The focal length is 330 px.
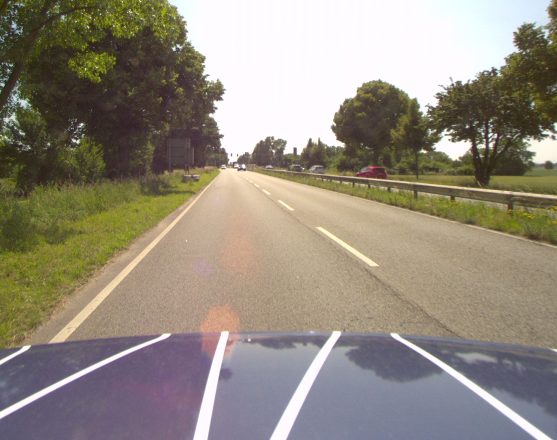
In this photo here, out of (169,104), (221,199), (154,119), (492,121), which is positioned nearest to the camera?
(221,199)

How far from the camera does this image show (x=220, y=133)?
61.3 meters

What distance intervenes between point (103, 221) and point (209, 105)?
1341cm

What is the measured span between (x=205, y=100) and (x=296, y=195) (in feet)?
28.3

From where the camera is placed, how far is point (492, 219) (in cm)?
895

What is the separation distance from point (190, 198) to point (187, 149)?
13370mm

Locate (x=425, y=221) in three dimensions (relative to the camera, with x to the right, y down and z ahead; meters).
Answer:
(3.86, -0.04, 9.90)

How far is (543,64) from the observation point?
61.0ft

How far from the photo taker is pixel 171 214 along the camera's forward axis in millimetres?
10504

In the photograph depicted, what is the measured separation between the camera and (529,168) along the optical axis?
87.0 meters

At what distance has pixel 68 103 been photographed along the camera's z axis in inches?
580

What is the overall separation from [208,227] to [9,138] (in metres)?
6.28

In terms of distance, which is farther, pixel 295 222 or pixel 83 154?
pixel 83 154

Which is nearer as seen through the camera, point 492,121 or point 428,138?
point 492,121

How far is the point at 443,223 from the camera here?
384 inches

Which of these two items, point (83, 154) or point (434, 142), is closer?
point (83, 154)

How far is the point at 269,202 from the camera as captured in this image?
47.7 ft

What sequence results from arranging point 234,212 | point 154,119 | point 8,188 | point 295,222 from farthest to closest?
point 8,188
point 154,119
point 234,212
point 295,222

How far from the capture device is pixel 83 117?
51.5 ft

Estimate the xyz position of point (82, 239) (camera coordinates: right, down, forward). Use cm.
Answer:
(-426, 45, 673)

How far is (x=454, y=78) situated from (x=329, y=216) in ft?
82.2

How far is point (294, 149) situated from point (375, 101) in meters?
23.1

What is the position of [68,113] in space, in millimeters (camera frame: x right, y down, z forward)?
(-12917, -6374, 17834)
